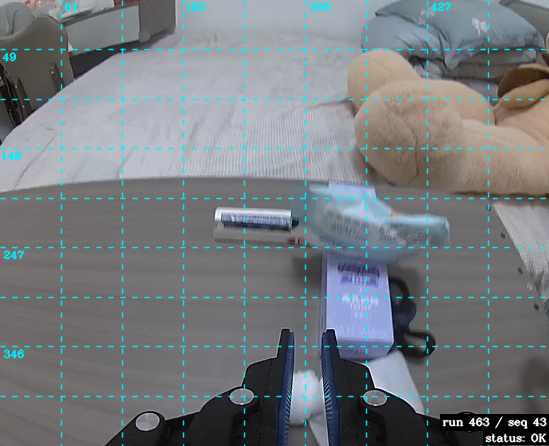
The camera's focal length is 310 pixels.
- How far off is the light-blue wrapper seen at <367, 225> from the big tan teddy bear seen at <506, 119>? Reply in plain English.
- My estimate is 78.1 cm.
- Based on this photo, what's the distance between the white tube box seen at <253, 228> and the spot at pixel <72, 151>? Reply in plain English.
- I'd say 55.3 cm.
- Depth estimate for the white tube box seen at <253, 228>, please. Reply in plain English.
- That's 25.4 cm.
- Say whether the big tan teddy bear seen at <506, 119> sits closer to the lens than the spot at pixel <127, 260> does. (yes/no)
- No
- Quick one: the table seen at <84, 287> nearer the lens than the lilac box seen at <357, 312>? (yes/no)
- No
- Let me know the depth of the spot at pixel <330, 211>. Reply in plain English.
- 16.8 cm, roughly.
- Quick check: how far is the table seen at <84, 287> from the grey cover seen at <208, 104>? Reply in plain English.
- Somewhere around 57.9 cm.
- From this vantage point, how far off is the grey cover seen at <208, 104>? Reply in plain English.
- Its depth is about 69.0 cm.
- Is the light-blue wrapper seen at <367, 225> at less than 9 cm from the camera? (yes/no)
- No
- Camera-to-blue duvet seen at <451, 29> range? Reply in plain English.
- 76.4 cm, roughly.
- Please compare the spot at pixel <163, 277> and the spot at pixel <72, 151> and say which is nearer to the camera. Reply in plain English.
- It looks like the spot at pixel <163, 277> is nearer.
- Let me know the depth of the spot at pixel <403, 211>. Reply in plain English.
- Around 29.5 cm.
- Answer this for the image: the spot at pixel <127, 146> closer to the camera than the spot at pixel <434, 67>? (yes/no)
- Yes
